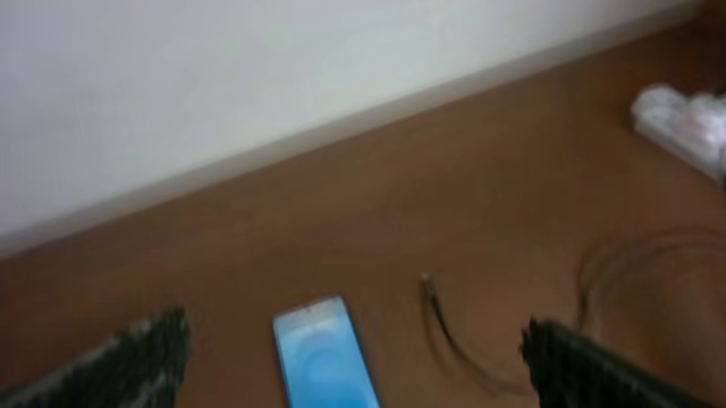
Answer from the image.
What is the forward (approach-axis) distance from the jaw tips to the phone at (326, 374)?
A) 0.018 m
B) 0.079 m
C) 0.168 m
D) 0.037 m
C)
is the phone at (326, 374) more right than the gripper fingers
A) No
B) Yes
A)
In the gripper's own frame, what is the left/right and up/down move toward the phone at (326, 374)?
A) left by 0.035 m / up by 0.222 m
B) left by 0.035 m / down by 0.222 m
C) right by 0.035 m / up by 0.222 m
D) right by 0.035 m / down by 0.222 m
B)
